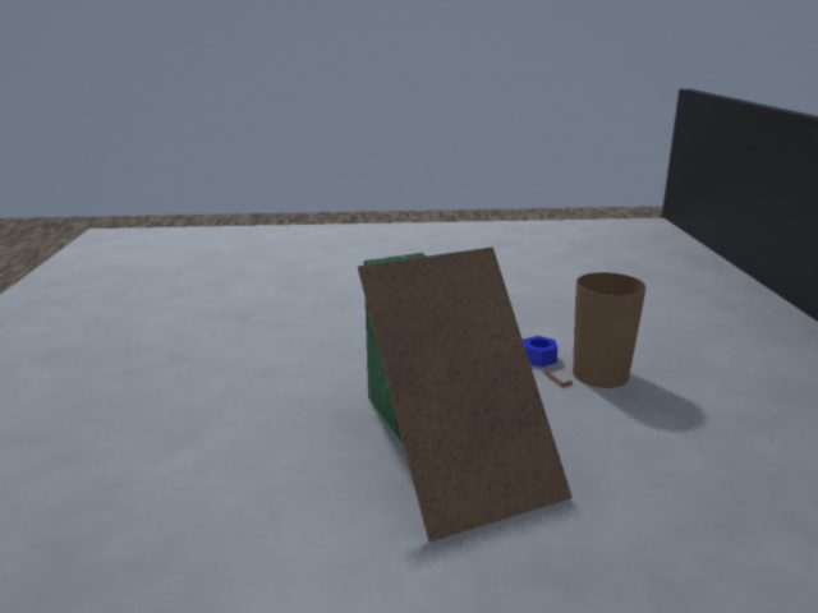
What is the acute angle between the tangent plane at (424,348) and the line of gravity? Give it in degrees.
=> 40
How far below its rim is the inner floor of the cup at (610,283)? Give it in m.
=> 0.11
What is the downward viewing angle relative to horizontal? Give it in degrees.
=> 22
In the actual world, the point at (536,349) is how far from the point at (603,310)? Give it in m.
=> 0.11
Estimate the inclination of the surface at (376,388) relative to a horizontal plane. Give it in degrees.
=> 90
